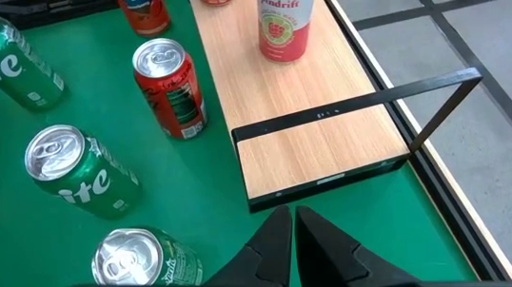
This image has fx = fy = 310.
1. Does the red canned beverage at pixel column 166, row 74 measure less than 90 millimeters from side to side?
yes
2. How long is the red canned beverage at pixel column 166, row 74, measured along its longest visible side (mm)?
I make the red canned beverage at pixel column 166, row 74 about 122 millimeters.
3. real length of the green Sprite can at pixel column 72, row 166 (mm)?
It's 129 millimeters long.
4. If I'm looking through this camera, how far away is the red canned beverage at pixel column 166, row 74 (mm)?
Maybe 315 millimeters.
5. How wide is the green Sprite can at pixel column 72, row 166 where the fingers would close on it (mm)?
Just about 63 millimeters.
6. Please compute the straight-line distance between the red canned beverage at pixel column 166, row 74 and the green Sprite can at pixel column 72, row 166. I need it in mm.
That's roughly 124 millimeters.
